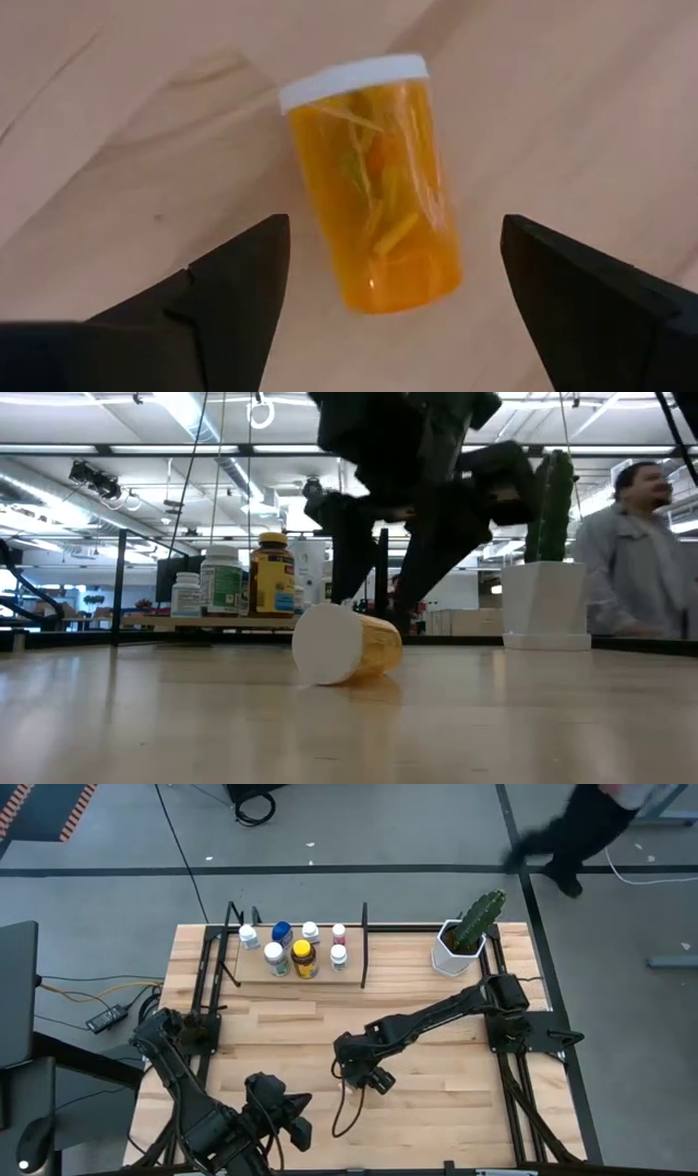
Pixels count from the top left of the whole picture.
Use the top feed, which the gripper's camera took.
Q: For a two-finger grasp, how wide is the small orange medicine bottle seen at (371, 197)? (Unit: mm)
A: approximately 37mm
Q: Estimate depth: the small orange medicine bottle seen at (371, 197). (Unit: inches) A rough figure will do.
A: approximately 5in
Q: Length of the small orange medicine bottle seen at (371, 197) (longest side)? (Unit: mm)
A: approximately 69mm
